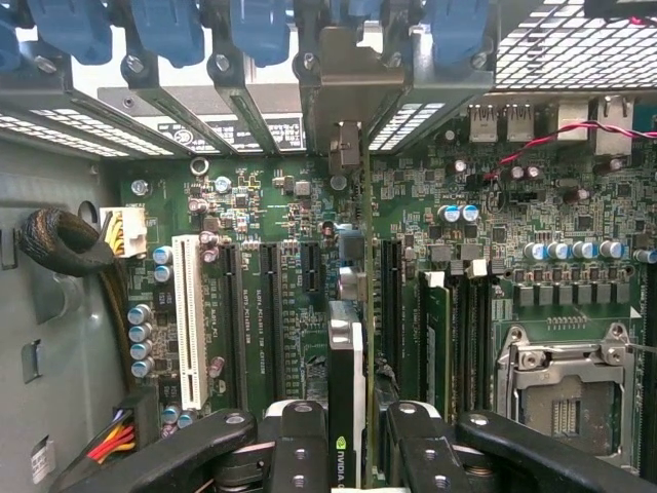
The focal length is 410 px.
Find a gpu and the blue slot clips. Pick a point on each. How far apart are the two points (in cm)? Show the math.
Gpu: at (347, 379), depth ≈ 12.8 cm
Blue slot clips: at (258, 26), depth ≈ 8.3 cm
Gap across the image ≈ 9.0 cm
Depth gap = 12.8 − 8.3 = 4.5 cm
Straight-line distance = √(gap across the image² + depth gap²) = √(9.0² + 4.5²) = 10.1 cm
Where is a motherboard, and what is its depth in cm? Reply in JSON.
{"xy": [554, 257], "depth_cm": 20.9}
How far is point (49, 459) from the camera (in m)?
0.156
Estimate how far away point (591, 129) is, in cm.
18.0
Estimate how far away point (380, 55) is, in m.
0.095
